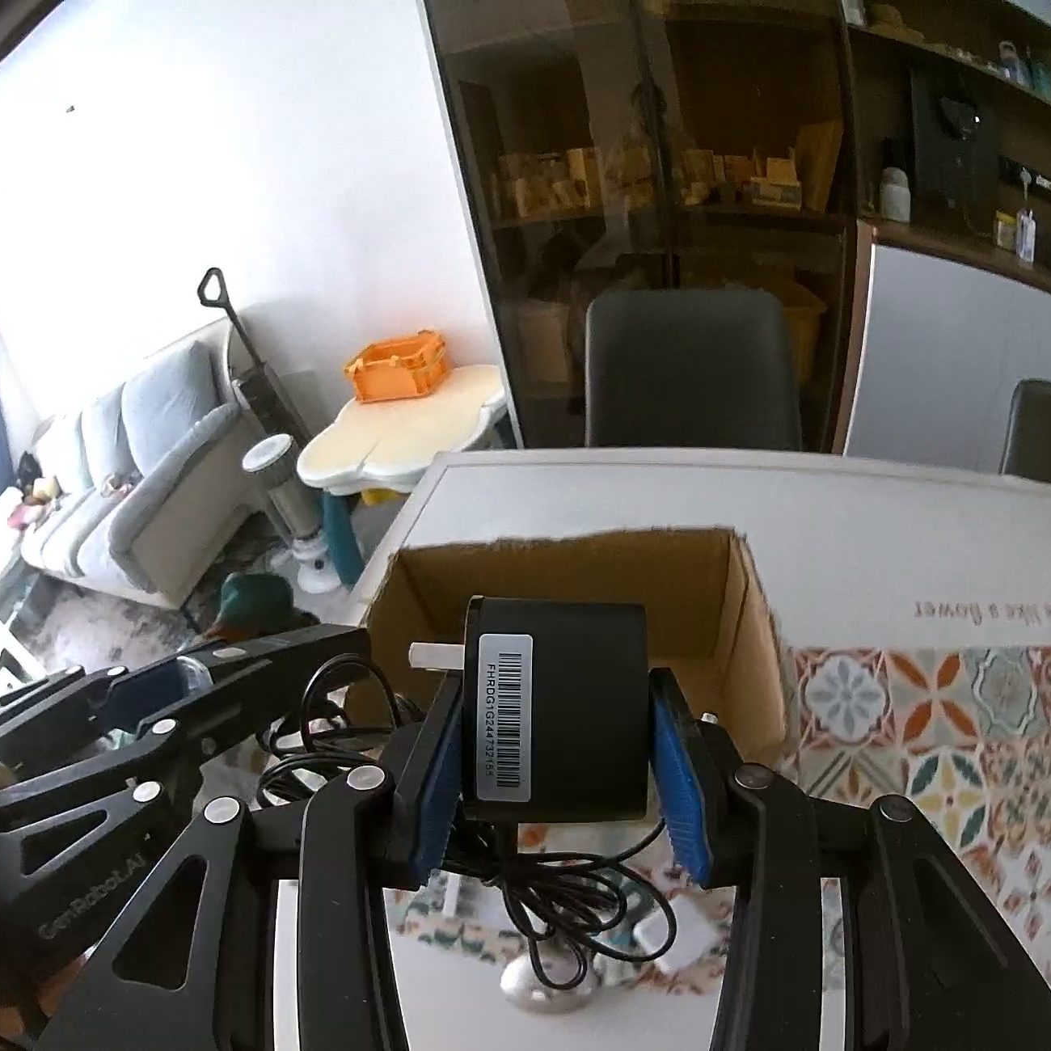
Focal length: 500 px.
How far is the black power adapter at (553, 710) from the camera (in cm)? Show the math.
Real size ≈ 4.0 cm
Endpoints: (461, 709), (648, 712)
Size in the image = √((648 - 461)² + (712 - 709)²) = 187 px
Depth = focal length × real size / size in the image = 500 × 4.0 / 187 = 10.7 cm
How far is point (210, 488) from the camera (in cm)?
154.7
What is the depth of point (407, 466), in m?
1.181
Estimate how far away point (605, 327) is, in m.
0.824
